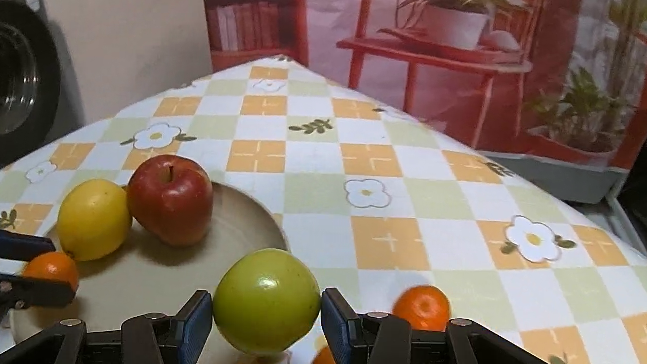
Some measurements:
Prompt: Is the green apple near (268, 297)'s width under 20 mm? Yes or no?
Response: No

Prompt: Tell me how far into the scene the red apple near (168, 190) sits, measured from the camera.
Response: Maybe 25.2 cm.

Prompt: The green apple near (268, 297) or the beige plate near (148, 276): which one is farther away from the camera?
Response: Farther: the beige plate

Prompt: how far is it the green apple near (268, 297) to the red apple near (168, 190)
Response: Roughly 14.0 cm in a straight line.

